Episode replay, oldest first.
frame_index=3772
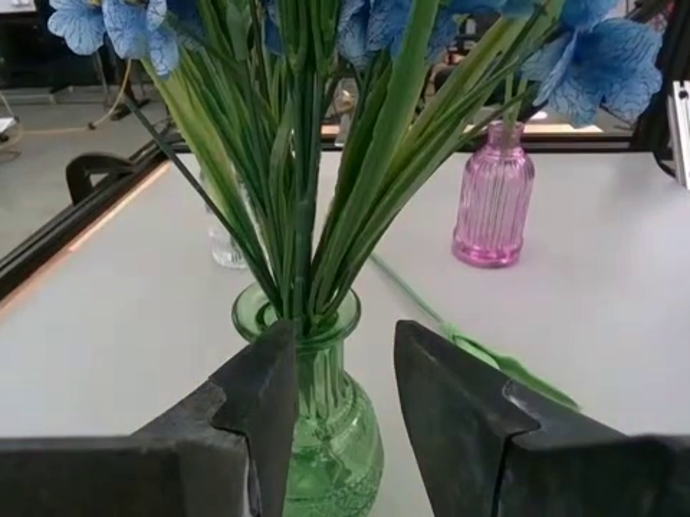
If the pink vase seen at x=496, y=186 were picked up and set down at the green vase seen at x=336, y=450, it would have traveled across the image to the left.
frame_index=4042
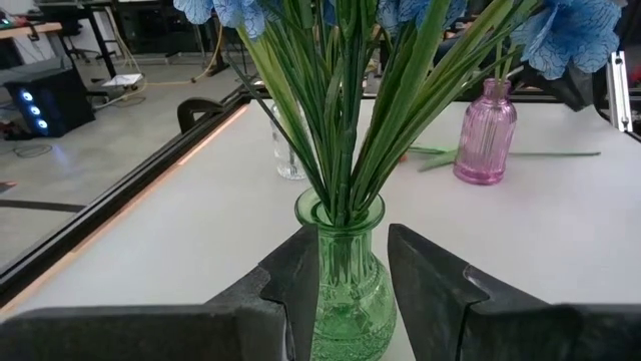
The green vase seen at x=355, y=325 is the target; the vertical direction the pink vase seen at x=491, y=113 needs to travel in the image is down.
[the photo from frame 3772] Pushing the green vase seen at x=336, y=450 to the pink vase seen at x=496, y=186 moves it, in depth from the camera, farther
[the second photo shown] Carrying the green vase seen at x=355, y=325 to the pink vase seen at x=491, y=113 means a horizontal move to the right in the frame.
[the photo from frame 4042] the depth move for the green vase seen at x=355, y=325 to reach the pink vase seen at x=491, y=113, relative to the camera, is farther
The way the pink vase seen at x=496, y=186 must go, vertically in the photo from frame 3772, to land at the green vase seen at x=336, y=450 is down.
